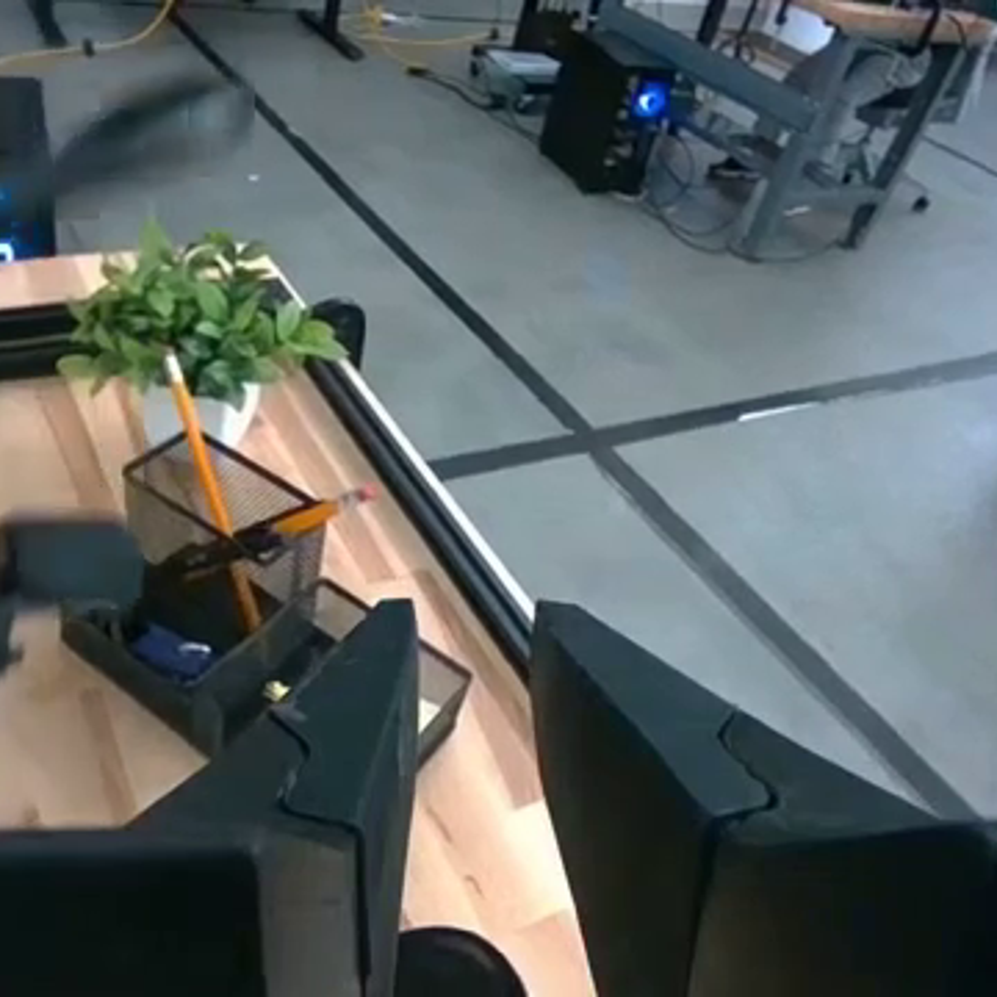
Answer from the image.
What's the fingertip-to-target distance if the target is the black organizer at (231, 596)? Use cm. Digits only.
40.8
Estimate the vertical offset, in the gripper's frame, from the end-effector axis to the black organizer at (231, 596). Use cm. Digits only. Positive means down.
17.5
